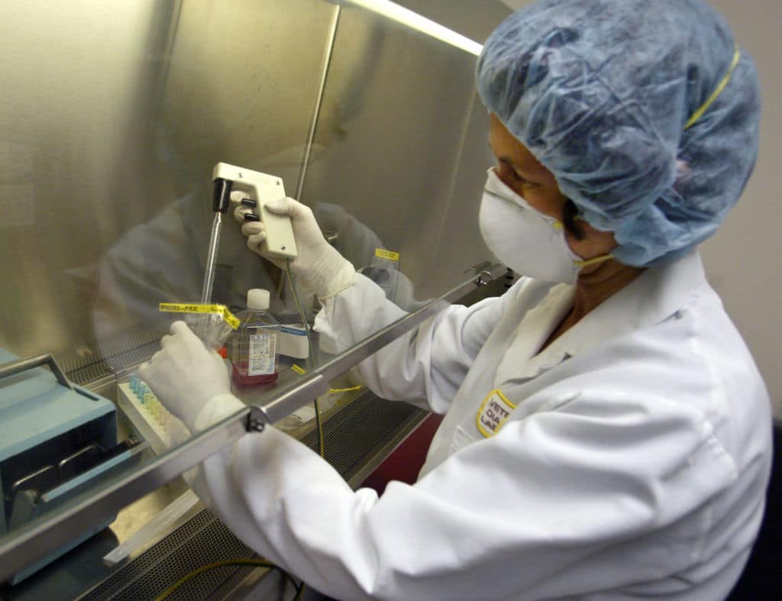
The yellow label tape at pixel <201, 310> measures 0.012 m across.
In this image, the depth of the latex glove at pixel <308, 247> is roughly 0.887 m.
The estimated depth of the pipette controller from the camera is 0.833 m.
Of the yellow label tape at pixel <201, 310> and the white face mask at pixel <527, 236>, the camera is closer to the white face mask.
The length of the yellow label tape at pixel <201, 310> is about 0.108 m.
